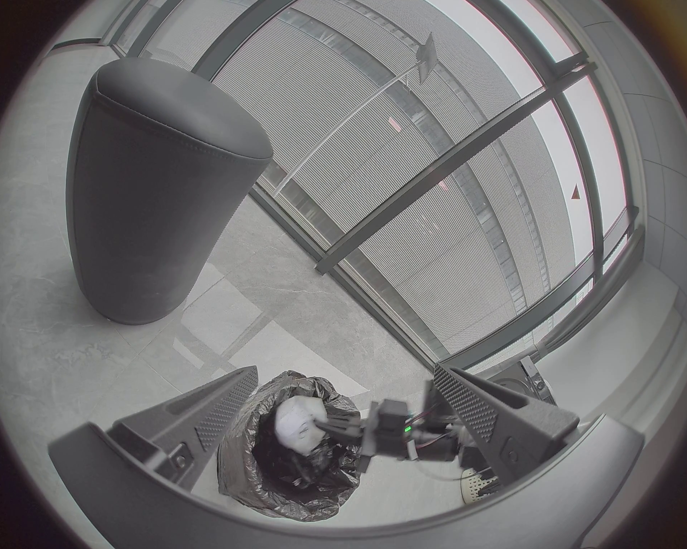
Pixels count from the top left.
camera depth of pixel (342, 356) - 77.5 cm
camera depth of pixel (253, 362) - 47.5 cm
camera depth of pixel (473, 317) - 124.7 cm
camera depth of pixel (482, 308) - 119.7 cm
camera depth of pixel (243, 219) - 81.0 cm
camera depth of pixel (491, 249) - 98.5 cm
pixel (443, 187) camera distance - 86.9 cm
